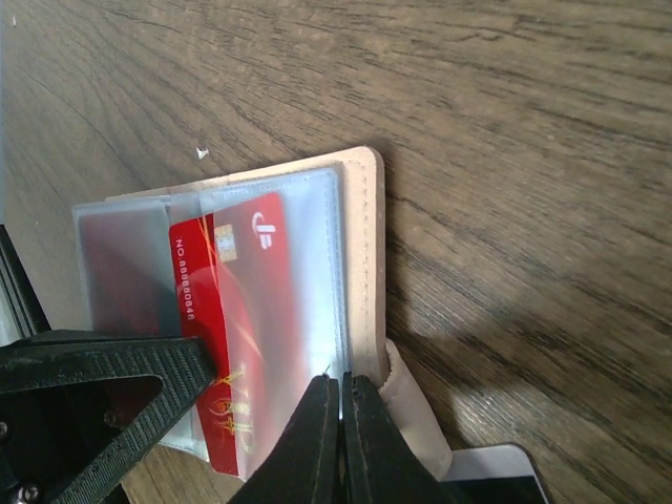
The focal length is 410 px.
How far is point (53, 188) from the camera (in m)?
0.283
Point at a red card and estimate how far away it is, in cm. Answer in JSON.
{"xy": [229, 252], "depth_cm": 12.3}
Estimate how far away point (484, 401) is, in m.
0.080
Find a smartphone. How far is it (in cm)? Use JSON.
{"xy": [498, 473], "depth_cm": 7.9}
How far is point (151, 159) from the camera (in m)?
0.172
